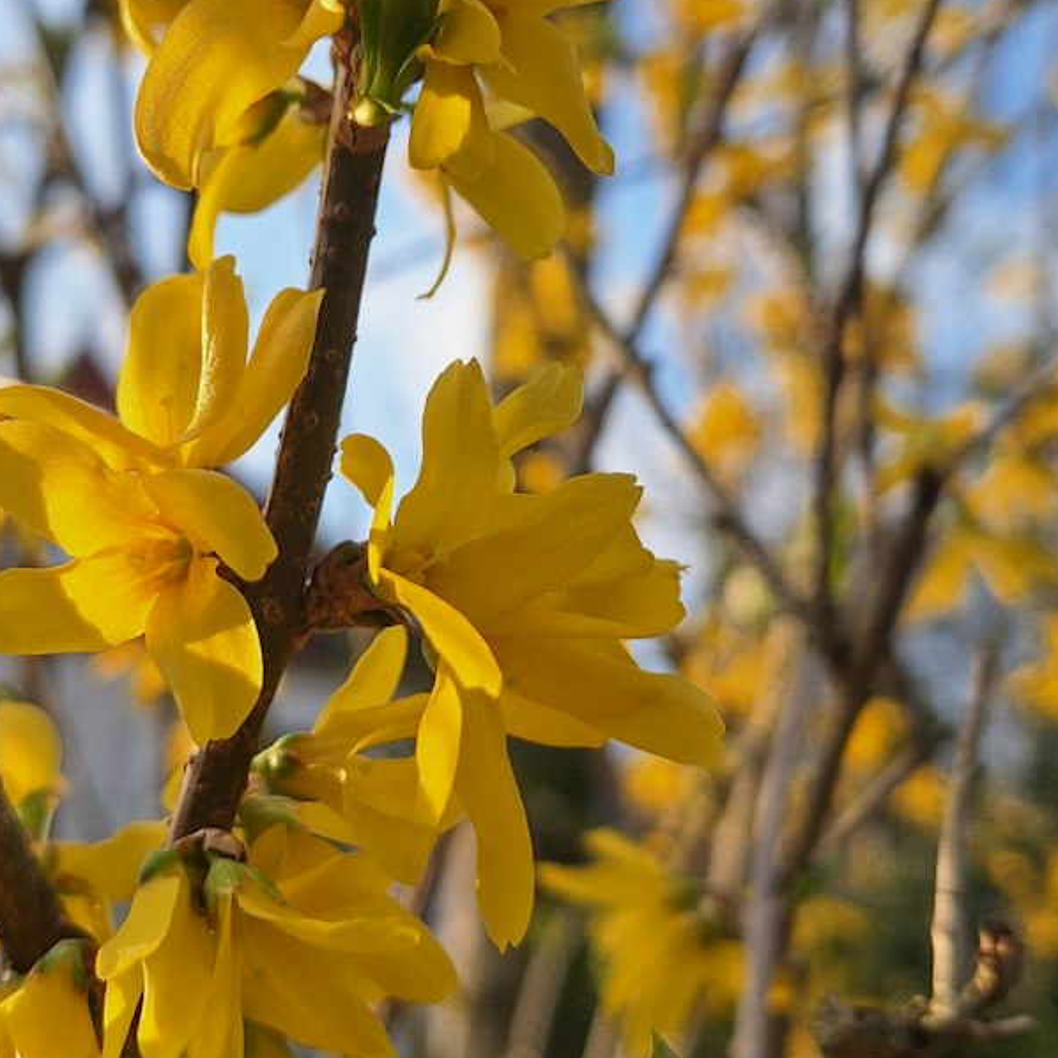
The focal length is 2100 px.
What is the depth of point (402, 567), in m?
0.14
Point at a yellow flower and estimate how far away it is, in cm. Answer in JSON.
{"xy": [521, 611], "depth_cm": 14.5}
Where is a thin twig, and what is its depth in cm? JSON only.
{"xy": [956, 837], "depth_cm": 22.8}
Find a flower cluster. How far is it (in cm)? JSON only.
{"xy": [306, 821], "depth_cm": 15.1}
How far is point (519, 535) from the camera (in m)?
0.14
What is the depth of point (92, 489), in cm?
14.7
